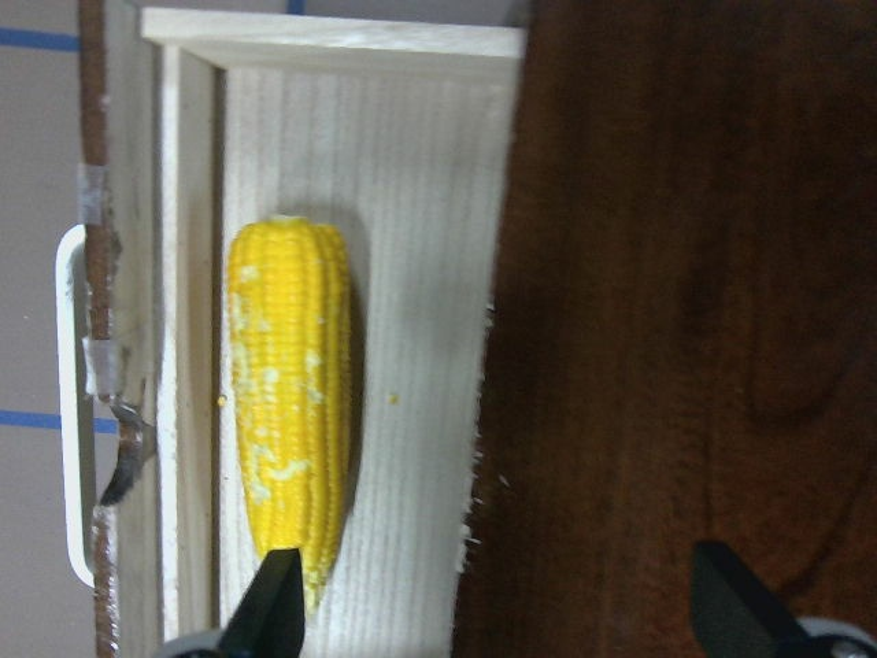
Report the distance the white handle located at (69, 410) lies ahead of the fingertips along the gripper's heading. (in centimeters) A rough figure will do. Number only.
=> 12
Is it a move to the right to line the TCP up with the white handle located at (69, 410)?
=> no
